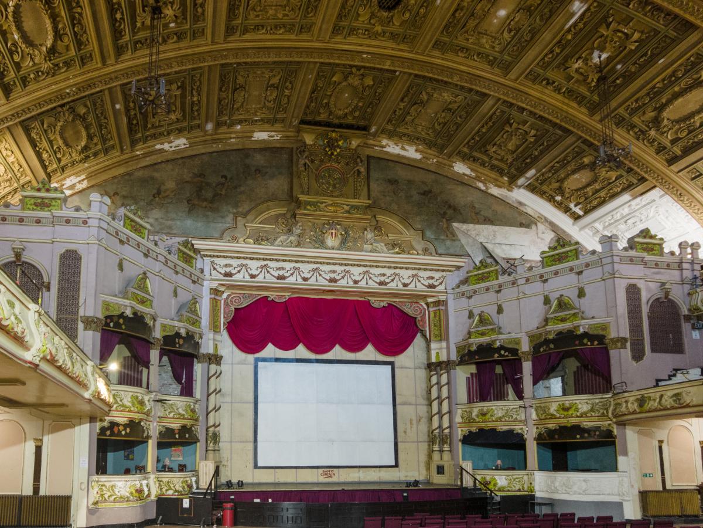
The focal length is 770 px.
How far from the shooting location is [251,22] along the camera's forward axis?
830 inches

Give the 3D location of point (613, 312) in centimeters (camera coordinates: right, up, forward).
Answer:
(744, -139, 2191)

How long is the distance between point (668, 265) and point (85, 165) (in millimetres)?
17875

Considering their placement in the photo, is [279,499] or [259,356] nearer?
[279,499]

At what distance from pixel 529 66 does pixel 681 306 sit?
27.4 feet

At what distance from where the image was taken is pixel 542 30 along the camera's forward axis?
21.6 meters

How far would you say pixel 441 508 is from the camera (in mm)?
21094

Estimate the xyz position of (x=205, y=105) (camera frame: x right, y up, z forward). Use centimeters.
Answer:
(-458, 496, 2411)

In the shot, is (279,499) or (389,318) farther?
(389,318)

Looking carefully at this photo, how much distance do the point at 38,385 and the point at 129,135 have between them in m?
12.3

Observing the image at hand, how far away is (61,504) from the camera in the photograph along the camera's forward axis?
1716 centimetres

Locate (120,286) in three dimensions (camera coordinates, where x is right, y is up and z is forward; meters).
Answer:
(-5.84, -0.57, 19.44)

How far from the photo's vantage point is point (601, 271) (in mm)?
22484

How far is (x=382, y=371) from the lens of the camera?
26.6 m

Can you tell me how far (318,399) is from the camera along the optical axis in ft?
84.3

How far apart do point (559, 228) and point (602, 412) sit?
8.72 m

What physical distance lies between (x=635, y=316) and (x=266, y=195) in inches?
483

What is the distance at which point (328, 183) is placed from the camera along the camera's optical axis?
2638 cm

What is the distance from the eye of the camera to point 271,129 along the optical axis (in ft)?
85.6

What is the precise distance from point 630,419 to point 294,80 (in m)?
13.9

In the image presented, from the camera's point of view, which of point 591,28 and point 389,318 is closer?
point 591,28
